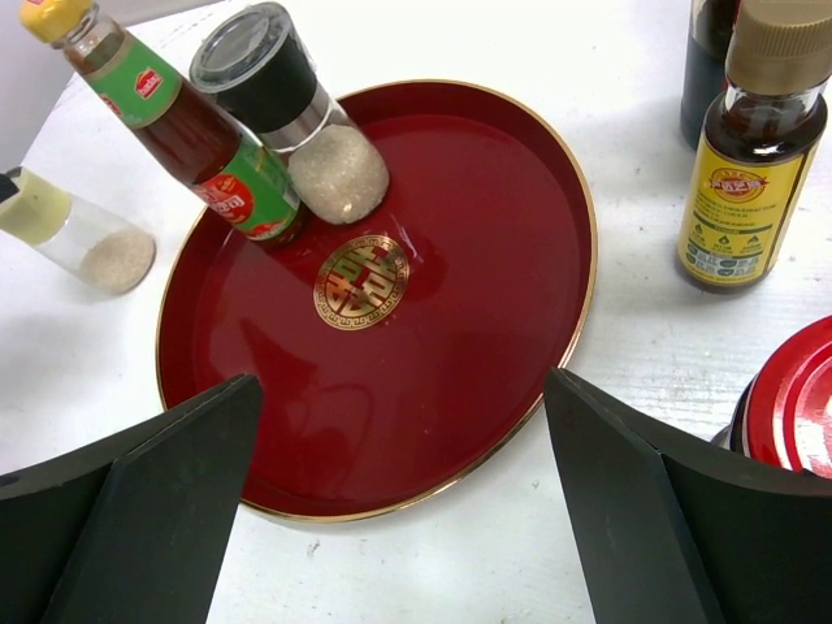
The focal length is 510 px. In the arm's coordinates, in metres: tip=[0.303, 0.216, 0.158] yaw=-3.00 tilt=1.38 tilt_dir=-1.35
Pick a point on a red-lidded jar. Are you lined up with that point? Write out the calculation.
Red-lidded jar: at (781, 428)
Spot straight below the gripper: (510, 469)
Gap right in the image ~ 0.091 m
Gap up in the image ~ -0.023 m (as if seen from straight overhead; perspective puts the point's pixel above the landing spot)
Image right, in the arm's axes = (cos(yaw), sin(yaw)) = (cos(-3.00), sin(-3.00)) = (-0.990, -0.141)
Image up, in the arm's axes = (-sin(yaw), cos(yaw)) = (0.141, -0.990)
Move = gap right * image right + gap up * image up = 0.091 * (-0.990, -0.141) + (-0.023) * (0.141, -0.990) = (-0.093, 0.010) m
New position = tip + move = (0.303, 0.216) + (-0.093, 0.010) = (0.210, 0.226) m
Length of the move = sqrt((-0.093)**2 + 0.010**2) = 0.094 m
Lined up (within 0.02 m)? 0.094 >= 0.02, so no
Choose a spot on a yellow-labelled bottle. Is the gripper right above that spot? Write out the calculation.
Yellow-labelled bottle: at (763, 126)
Spot straight below the gripper: (510, 469)
Gap right in the image ~ 0.119 m
Gap up in the image ~ 0.079 m
Image right, in the arm's axes = (cos(yaw), sin(yaw)) = (cos(-3.00), sin(-3.00)) = (-0.990, -0.141)
Image up, in the arm's axes = (-sin(yaw), cos(yaw)) = (0.141, -0.990)
Move = gap right * image right + gap up * image up = 0.119 * (-0.990, -0.141) + 0.079 * (0.141, -0.990) = (-0.107, -0.095) m
New position = tip + move = (0.303, 0.216) + (-0.107, -0.095) = (0.196, 0.121) m
Length of the move = sqrt((-0.107)**2 + (-0.095)**2) = 0.143 m
Lined up (within 0.02 m)? 0.143 >= 0.02, so no
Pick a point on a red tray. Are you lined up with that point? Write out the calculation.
Red tray: at (403, 334)
Spot straight below the gripper: (510, 469)
Gap right in the image ~ -0.056 m
Gap up in the image ~ 0.083 m
Image right, in the arm's axes = (cos(yaw), sin(yaw)) = (cos(-3.00), sin(-3.00)) = (-0.990, -0.141)
Image up, in the arm's axes = (-sin(yaw), cos(yaw)) = (0.141, -0.990)
Move = gap right * image right + gap up * image up = -0.056 * (-0.990, -0.141) + 0.083 * (0.141, -0.990) = (0.067, -0.074) m
New position = tip + move = (0.303, 0.216) + (0.067, -0.074) = (0.370, 0.142) m
Length of the move = sqrt(0.067**2 + (-0.074)**2) = 0.100 m
Lined up (within 0.02 m)? 0.100 >= 0.02, so no
